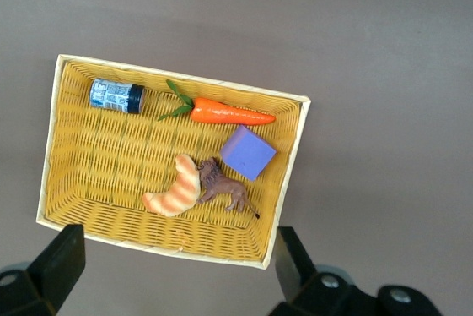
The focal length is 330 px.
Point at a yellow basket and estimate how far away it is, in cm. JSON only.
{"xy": [108, 157], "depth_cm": 57.2}
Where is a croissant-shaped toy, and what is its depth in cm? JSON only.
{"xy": [170, 204], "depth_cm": 54.7}
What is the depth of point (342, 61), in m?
0.557
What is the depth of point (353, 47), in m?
0.554
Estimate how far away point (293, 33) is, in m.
0.551
